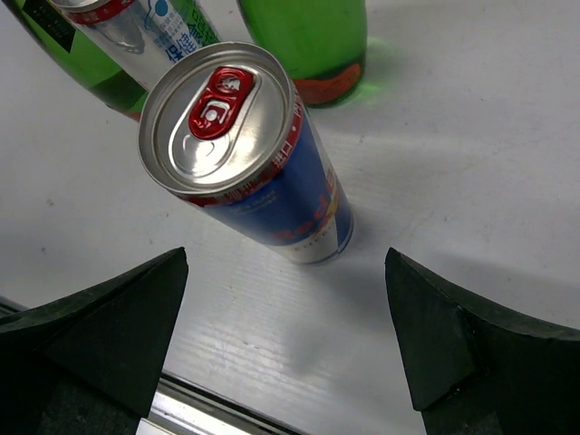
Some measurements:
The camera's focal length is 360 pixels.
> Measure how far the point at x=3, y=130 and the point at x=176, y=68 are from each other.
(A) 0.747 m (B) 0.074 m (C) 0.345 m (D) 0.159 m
C
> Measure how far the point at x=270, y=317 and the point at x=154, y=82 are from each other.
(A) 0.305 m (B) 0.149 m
B
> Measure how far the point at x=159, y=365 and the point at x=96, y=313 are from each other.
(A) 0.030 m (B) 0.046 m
B
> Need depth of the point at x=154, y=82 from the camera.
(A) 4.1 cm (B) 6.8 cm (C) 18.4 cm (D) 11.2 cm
C
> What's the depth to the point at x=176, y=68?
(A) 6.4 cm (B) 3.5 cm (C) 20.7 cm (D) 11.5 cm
D
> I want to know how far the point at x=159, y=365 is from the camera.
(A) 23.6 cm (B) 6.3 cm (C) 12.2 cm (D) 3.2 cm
C
